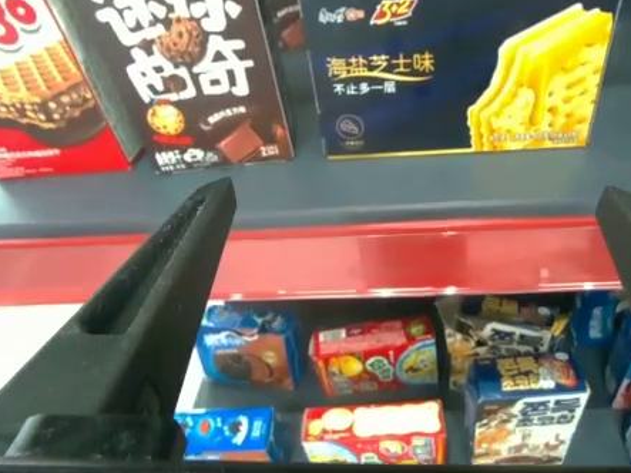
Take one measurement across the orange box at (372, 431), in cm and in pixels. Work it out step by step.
Physical size ≈ 14.5 cm
Endpoints: (302, 431), (445, 431)
Size in the image = 445 - 302 = 143 px
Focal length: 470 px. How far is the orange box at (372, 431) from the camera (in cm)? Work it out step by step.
Depth = focal length · physical size / size in the image = 470 · 14.5 / 143 = 47.7 cm
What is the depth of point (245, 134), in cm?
28.4
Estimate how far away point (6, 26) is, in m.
0.249
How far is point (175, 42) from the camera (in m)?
0.247
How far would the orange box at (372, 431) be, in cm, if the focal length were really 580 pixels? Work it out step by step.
Depth = focal length · physical size / size in the image = 580 · 14.5 / 143 = 58.8 cm
